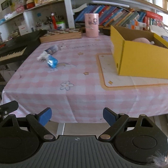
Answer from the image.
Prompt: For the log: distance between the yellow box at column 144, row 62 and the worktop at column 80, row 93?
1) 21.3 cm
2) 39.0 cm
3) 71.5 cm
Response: 1

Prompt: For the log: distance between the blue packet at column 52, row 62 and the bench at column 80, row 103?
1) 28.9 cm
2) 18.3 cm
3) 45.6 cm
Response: 2

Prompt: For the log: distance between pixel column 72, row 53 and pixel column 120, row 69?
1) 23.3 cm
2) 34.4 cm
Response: 1

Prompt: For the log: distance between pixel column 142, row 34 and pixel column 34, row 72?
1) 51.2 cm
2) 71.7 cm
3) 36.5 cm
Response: 1

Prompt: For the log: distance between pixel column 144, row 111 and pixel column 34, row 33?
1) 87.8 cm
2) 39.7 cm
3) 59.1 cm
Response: 1

